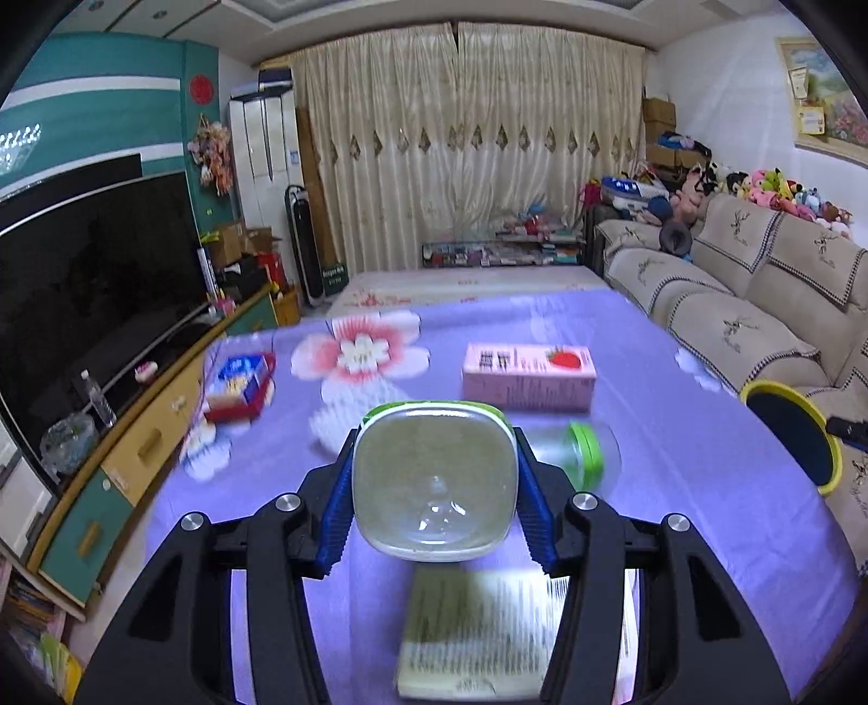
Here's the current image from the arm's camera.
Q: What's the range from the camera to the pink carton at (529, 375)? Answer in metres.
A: 0.282
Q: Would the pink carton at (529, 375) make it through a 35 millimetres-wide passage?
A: No.
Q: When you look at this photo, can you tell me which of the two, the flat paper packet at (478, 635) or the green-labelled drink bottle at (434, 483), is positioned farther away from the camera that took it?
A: flat paper packet
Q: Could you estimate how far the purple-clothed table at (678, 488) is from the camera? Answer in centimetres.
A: 19.5
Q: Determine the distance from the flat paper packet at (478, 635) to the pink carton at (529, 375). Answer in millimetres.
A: 212
